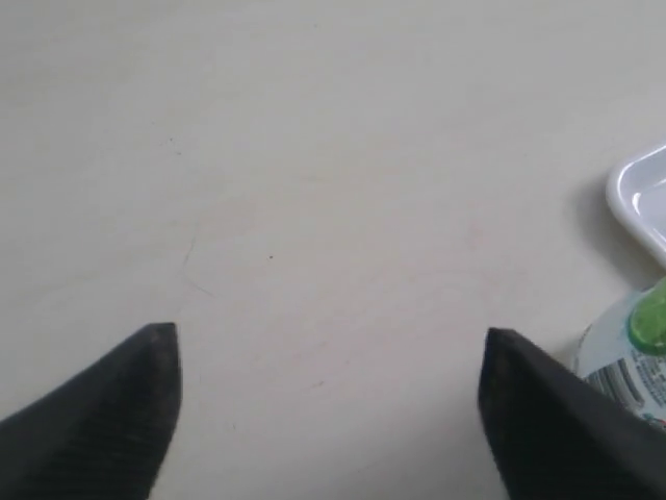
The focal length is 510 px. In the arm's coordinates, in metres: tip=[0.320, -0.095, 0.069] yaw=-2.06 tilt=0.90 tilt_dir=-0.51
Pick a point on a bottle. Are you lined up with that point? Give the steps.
Bottle: pixel (630, 359)
Going straight down, the gripper lands at: (329, 437)
Gap right in the image: about 0.100 m
Gap up in the image: about 0.017 m
Image right, in the arm's axes = (cos(yaw), sin(yaw)) = (cos(-2.06), sin(-2.06)) = (-0.470, -0.883)
Image up, in the arm's axes = (-sin(yaw), cos(yaw)) = (0.883, -0.470)
Move = gap right * image right + gap up * image up = 0.100 * (-0.470, -0.883) + 0.017 * (0.883, -0.470) = (-0.032, -0.096) m
Goal = tip + move = (0.320, -0.095) + (-0.032, -0.096) = (0.288, -0.191) m
Distance to move = sqrt((-0.032)^2 + (-0.096)^2) = 0.101 m
Lined up (within 0.02 m)? 0.101 >= 0.02, so no
